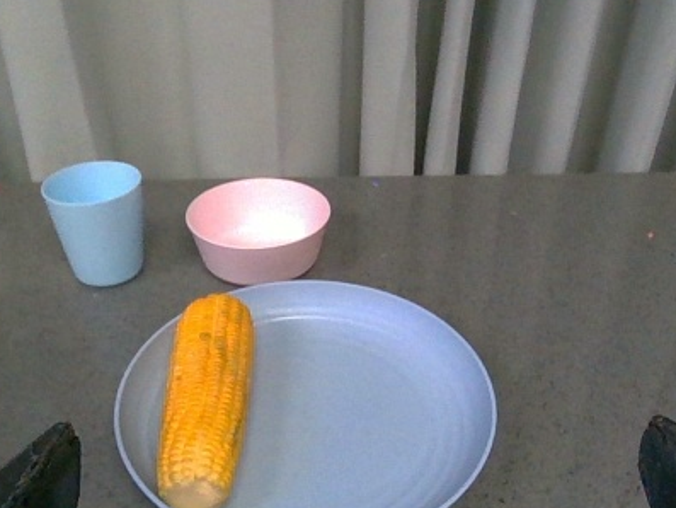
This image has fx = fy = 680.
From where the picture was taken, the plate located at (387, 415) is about 41.8 cm away.
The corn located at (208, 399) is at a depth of 36.6 cm.
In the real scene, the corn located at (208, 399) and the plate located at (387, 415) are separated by 11.6 cm, point to point.
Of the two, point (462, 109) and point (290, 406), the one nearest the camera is point (290, 406).
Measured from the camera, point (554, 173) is 75.6 cm away.
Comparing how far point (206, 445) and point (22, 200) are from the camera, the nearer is point (206, 445).
